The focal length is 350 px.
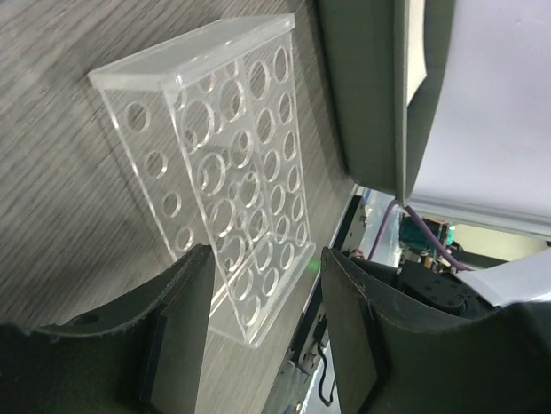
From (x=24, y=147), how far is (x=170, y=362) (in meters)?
0.07

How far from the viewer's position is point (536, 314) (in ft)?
0.11

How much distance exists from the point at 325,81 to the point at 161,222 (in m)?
0.18

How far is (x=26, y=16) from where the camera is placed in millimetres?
90

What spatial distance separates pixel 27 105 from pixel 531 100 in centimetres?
54.8

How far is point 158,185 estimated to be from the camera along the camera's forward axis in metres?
0.14

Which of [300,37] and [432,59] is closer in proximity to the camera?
[300,37]

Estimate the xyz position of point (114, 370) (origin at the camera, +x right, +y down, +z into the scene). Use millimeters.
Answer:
(-26, 27, 56)

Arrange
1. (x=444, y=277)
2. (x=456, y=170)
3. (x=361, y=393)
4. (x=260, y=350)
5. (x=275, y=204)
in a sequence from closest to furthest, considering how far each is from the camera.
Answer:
(x=361, y=393), (x=275, y=204), (x=260, y=350), (x=444, y=277), (x=456, y=170)

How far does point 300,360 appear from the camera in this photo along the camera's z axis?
1.095 feet

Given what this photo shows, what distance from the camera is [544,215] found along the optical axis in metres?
0.56

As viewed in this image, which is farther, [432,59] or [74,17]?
[432,59]

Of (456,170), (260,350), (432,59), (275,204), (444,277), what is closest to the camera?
(275,204)

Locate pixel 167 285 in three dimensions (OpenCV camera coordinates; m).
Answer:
(-0.029, 0.021, 0.094)

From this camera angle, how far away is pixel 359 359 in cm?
8.5

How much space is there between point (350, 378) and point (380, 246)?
511 mm

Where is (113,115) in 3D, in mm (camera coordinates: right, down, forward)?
(-55, -31, 117)

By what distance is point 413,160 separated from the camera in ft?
1.34

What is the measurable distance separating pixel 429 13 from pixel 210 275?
1.414ft

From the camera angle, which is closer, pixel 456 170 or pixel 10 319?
pixel 10 319

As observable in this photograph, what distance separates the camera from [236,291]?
0.15m

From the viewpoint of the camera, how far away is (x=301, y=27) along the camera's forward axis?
221 millimetres

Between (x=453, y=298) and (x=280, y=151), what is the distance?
0.760ft
